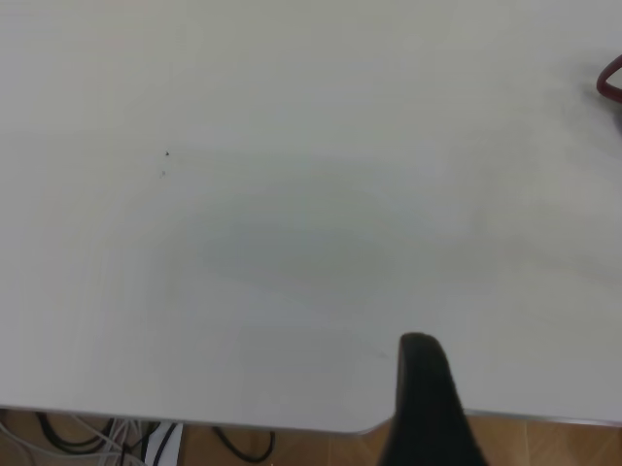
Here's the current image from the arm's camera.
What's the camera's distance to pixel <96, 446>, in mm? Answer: 1382
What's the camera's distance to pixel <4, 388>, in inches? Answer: 18.2
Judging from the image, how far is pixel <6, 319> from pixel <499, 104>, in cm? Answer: 49.7
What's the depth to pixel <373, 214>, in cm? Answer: 54.5
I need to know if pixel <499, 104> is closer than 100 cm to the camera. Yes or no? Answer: yes
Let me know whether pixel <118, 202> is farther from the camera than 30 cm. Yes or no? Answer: yes
